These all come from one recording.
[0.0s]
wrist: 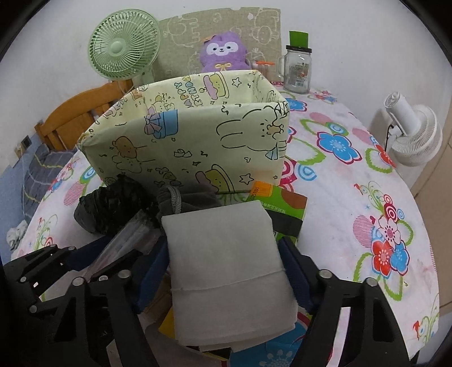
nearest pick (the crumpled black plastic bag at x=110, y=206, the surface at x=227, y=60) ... the crumpled black plastic bag at x=110, y=206
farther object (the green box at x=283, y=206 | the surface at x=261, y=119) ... the green box at x=283, y=206
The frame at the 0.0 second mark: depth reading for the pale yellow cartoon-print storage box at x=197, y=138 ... 129 mm
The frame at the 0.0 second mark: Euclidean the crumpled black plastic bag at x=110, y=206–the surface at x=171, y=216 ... 77 mm
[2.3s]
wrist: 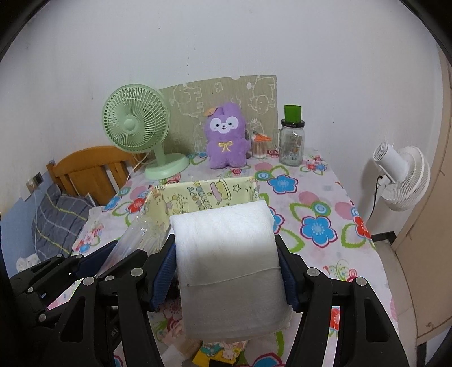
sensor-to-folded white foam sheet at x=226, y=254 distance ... 94 mm
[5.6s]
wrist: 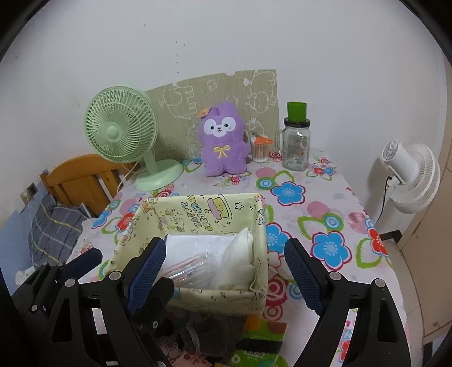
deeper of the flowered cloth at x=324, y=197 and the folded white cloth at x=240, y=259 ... the flowered cloth
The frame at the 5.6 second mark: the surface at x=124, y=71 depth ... 428 mm
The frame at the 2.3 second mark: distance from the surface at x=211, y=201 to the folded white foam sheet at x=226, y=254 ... 245 mm
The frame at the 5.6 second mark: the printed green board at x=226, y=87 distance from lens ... 468 mm
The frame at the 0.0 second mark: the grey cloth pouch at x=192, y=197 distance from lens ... 135 mm
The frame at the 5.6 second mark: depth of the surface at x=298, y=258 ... 90 mm
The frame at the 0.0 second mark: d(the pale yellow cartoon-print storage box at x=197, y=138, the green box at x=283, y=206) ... 88 mm
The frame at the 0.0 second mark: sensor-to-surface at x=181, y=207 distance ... 126 mm
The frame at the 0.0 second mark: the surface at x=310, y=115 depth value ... 298 mm
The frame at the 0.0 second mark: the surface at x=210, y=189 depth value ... 165 mm
